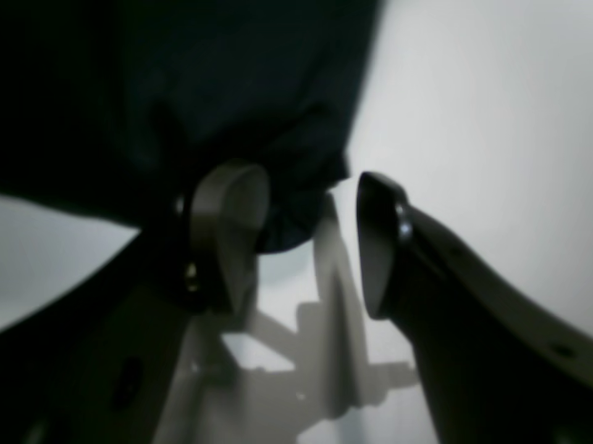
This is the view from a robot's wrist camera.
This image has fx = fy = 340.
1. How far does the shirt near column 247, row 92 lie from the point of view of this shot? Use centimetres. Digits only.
12.3
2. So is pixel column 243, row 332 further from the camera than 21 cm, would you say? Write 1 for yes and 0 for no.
0
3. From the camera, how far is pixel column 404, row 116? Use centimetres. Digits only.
14.2
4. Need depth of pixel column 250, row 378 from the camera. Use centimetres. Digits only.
13.4
